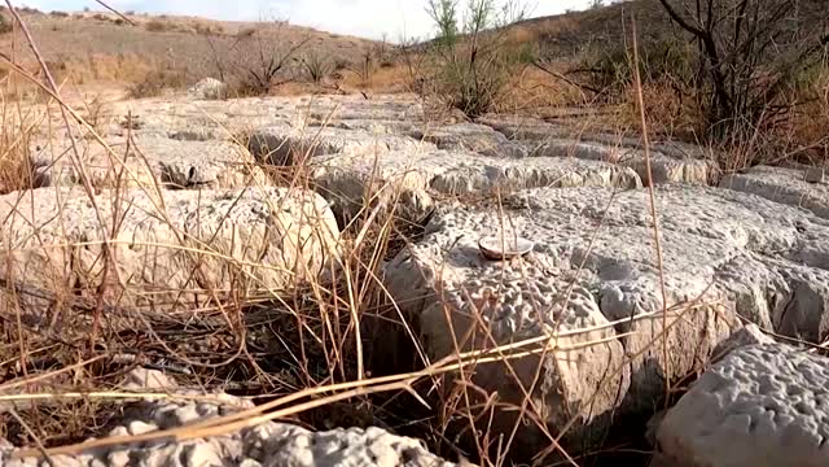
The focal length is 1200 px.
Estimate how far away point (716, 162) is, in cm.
327.6
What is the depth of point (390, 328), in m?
2.615
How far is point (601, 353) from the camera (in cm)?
254.4
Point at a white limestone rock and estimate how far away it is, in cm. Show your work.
Pixel: (150, 164)
Edges: (36, 158), (262, 171)
Span in the image = √((262 - 36)² + (171 - 158)²) = 226 px
Real span ≈ 59.3 cm
Depth = focal length · real span / span in the image = 1200 · 59.3 / 226 = 314.9 cm
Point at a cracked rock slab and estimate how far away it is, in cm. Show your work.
Pixel: (450, 178)
Edges: (315, 178), (634, 173)
Span in the image = √((634 - 315)² + (178 - 173)²) = 319 px
Real span ≈ 82.9 cm
Depth = focal length · real span / span in the image = 1200 · 82.9 / 319 = 311.8 cm
